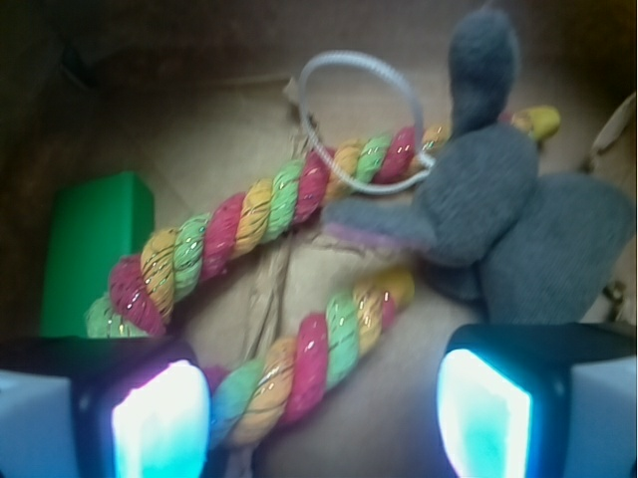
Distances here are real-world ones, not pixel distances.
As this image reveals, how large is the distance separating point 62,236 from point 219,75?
9.2 centimetres

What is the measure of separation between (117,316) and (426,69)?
14.6 cm

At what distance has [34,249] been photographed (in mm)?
123

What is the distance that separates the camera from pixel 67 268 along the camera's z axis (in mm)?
110

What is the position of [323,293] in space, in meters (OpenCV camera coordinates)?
(0.007, 0.017, 0.111)

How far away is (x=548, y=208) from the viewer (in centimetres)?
8.3

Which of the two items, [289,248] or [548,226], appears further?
[289,248]

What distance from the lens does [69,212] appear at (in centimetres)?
11.7

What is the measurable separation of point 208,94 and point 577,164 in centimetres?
15.0

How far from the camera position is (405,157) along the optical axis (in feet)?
0.357

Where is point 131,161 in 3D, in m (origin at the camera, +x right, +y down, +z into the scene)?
(-0.072, -0.034, 0.134)

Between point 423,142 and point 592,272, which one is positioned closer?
point 592,272

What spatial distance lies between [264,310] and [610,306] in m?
0.113

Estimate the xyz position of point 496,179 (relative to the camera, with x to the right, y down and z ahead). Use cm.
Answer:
(5.1, -1.7, 8.4)

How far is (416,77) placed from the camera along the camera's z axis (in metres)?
0.132

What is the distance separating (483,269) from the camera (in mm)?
94

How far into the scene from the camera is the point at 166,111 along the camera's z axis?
0.141 m

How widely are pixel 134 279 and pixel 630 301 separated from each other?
0.517 ft

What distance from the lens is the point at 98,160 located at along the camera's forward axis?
0.136 m

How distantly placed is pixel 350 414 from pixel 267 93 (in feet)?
0.412
